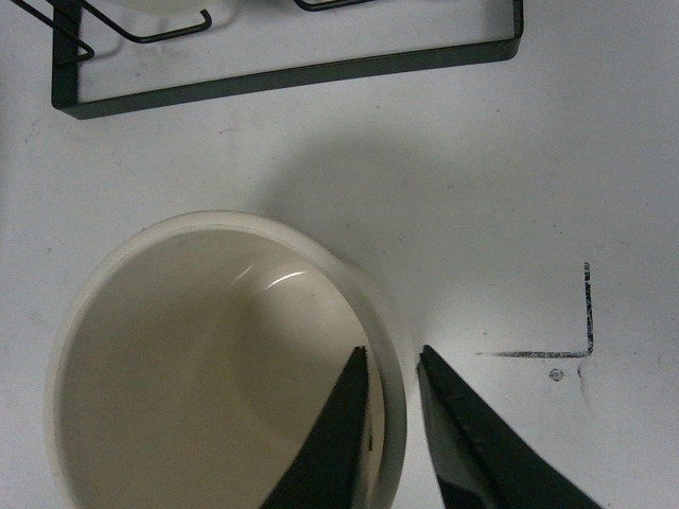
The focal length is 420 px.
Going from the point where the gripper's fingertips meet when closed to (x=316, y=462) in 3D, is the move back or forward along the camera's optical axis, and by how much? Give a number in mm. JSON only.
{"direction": "back", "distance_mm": 36}

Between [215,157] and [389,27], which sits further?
[215,157]

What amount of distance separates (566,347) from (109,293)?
0.525 ft

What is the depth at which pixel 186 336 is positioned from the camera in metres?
0.155

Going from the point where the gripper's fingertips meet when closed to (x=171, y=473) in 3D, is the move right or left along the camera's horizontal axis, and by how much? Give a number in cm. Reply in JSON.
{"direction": "left", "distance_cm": 6.0}

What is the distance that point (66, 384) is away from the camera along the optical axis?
111 mm

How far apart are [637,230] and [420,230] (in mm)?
82

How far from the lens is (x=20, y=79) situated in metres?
0.241

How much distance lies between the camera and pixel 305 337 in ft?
0.571

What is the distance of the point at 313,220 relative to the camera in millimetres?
191

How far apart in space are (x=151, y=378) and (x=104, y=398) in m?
0.018

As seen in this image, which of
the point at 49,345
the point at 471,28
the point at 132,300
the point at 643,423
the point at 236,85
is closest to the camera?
the point at 132,300

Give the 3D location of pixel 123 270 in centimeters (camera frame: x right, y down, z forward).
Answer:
(-5.9, 0.3, 11.4)

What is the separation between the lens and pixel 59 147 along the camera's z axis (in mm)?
229

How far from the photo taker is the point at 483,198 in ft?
0.573

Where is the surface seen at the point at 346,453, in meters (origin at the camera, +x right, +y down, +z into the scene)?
(0.001, 0.031, 0.066)

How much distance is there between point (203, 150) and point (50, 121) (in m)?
0.100

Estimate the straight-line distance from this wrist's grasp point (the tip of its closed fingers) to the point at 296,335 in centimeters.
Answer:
7.9

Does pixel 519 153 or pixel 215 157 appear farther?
pixel 215 157

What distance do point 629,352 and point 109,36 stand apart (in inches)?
10.98

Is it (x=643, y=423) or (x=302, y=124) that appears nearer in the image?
(x=643, y=423)

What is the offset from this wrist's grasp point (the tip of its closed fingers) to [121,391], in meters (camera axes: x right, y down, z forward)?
(-0.073, 0.017, 0.026)

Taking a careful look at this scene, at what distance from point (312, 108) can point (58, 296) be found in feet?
0.541

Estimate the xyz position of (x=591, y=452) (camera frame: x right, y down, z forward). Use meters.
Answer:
(0.095, 0.073, 0.158)

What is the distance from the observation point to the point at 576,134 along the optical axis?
6.65 inches

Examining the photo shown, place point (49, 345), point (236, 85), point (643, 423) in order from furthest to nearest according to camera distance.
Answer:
point (49, 345), point (236, 85), point (643, 423)

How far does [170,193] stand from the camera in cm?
20.9
